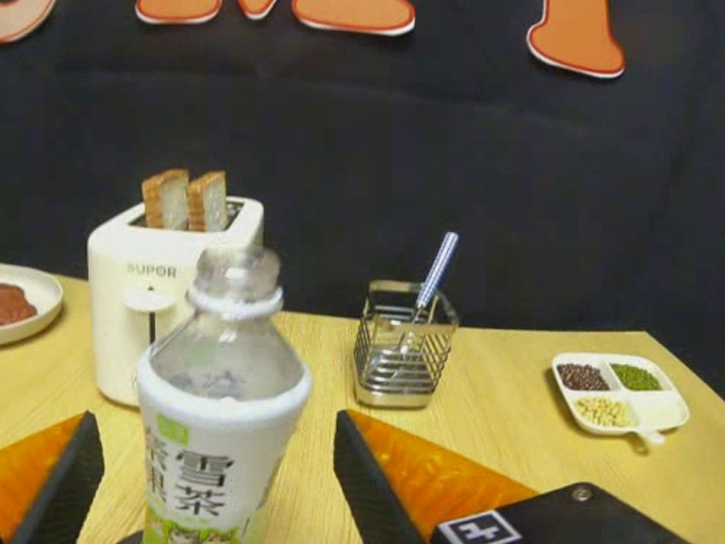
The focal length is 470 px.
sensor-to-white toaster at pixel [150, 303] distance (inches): 11.4
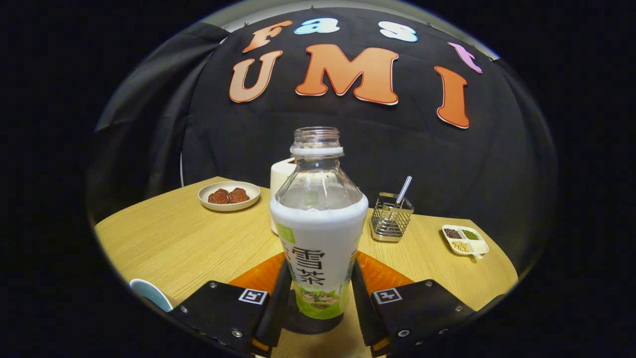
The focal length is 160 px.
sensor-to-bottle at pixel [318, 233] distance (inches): 3.0
